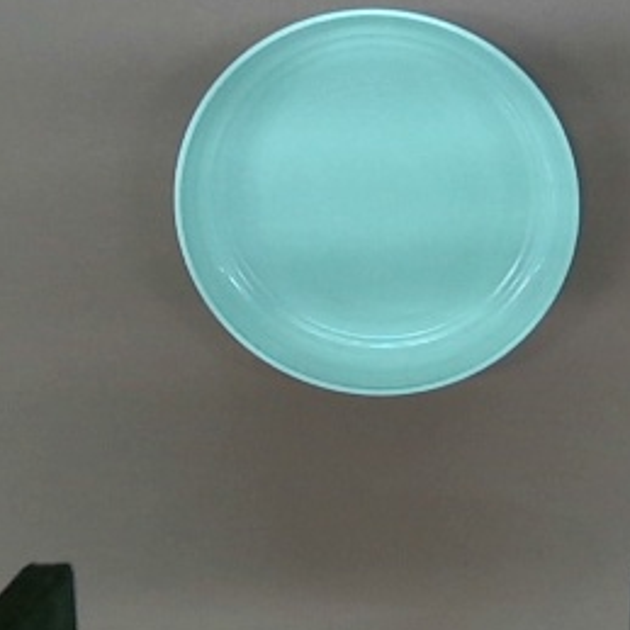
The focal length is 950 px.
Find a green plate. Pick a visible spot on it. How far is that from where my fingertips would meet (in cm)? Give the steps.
Where the fingertips would meet: at (357, 583), depth ~ 16.4 cm
Green plate: at (378, 198), depth ~ 47.9 cm
Forward = object depth - fingertip depth = 47.9 - 16.4 = 31.5 cm
Right of the fingertips ~ -0.9 cm
Down from the fingertips ~ -7.7 cm
Total distance = sqrt(forward**2 + right**2 + down**2) = sqrt(31.5**2 + (-0.9)**2 + (-7.7)**2) = 32.4 cm
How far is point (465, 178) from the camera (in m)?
0.47
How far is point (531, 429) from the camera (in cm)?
52.4
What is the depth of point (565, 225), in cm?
46.2
